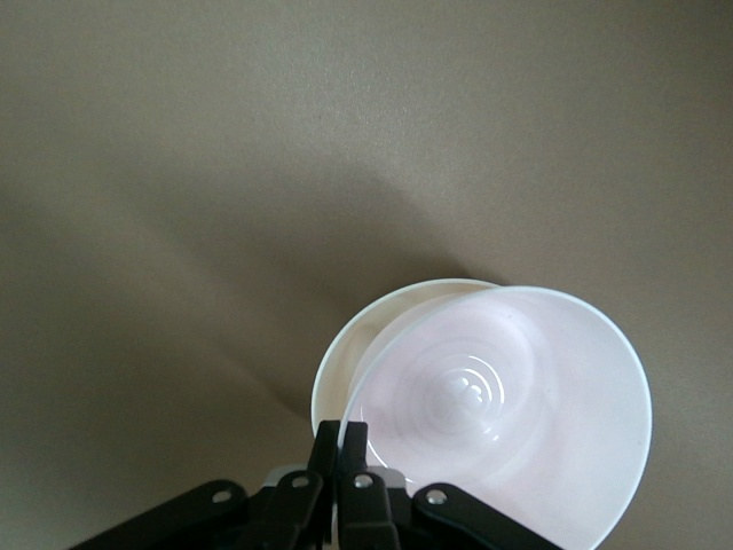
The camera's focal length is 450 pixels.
Would the pink bowl located at (515, 414) be farther from the viewpoint than pixel (434, 503)?
Answer: Yes
Would pixel (234, 81) be farther from the viewpoint than pixel (140, 445)?
Answer: No
i need the depth for the white bowl located at (341, 358)
(Unit: inches) Just the number.
Answer: 8.6
Pixel (562, 213) — depth, in inches? Just the number.
Answer: 8.7
the depth at pixel (299, 311), in inches? Just the number.
Answer: 9.0
does pixel (370, 206) sit further than 6.4 inches away from the lens
Answer: Yes
